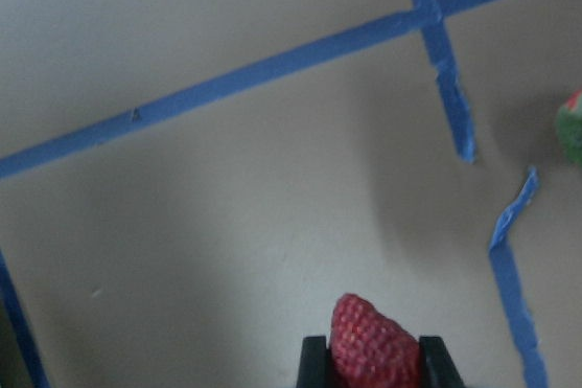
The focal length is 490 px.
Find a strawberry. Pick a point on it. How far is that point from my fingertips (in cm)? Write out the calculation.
Where the fingertips would meet: at (372, 366), depth ≈ 16.0 cm
Strawberry: at (373, 359), depth ≈ 14.1 cm
Ahead = object depth − fingertip depth = 14.1 − 16.0 = -1.9 cm
Right of the fingertips ≈ -0.1 cm
Down from the fingertips ≈ -0.9 cm
Distance = √(ahead² + right² + down²) = √((-1.9)² + (-0.1)² + (-0.9)²) = 2.1 cm
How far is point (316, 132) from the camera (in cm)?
21.0
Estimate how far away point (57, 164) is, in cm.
23.4
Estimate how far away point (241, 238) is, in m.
0.221
